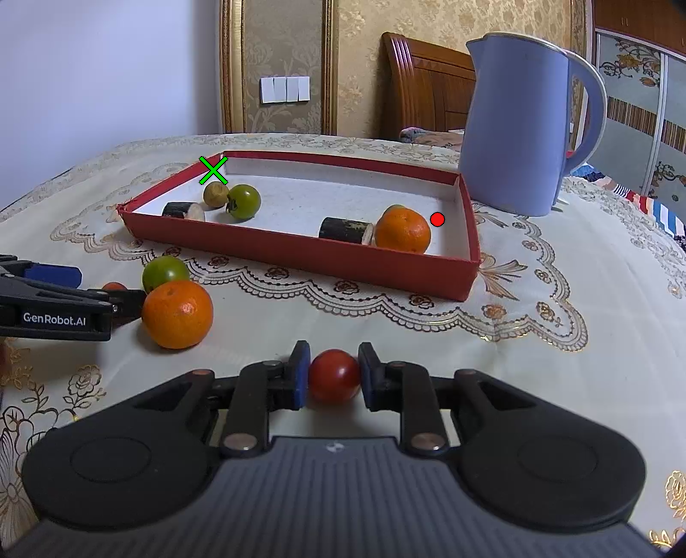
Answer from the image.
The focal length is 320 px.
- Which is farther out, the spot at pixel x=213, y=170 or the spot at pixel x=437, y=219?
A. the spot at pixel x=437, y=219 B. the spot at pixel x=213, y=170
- B
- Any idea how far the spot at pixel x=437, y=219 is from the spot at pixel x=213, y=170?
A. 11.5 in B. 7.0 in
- A
